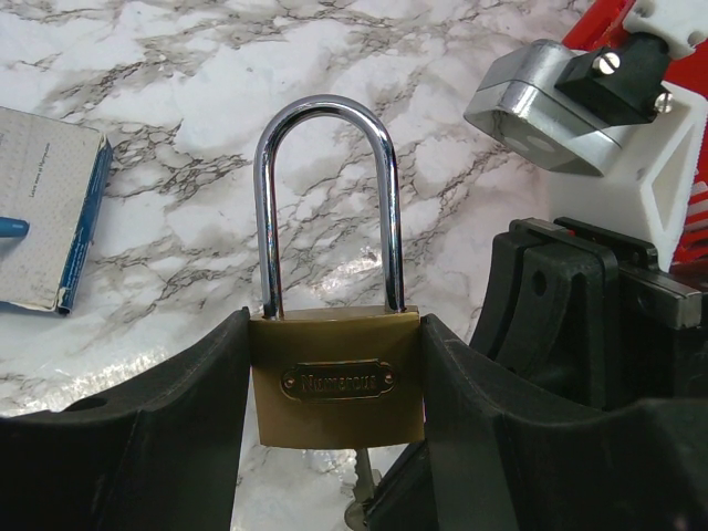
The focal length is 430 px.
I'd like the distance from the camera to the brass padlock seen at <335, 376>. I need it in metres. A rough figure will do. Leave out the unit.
0.14
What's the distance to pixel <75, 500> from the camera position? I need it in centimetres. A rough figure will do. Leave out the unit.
6
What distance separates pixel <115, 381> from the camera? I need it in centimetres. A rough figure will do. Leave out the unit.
27
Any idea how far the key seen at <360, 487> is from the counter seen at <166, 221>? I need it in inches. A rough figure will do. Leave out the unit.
9
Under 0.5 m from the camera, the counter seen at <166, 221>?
Yes.
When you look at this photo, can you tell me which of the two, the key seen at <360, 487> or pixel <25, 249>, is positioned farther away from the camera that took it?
pixel <25, 249>
